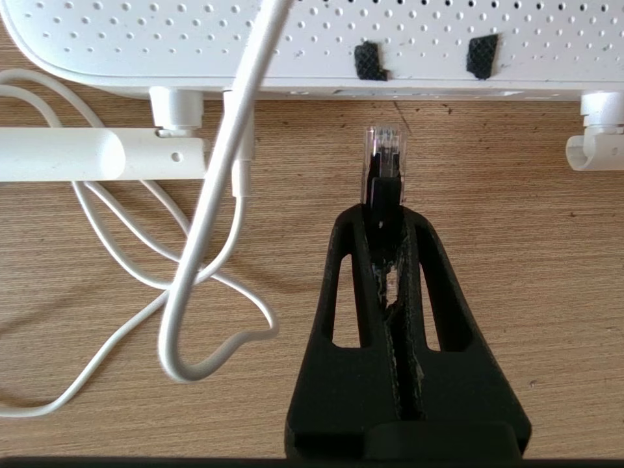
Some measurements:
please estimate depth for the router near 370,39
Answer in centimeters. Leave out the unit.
10.9
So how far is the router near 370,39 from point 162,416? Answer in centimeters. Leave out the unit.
15.5
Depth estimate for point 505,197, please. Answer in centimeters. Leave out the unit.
15.7
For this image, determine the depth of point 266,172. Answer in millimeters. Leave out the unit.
152
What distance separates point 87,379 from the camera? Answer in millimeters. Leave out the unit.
161
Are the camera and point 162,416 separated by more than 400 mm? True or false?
false
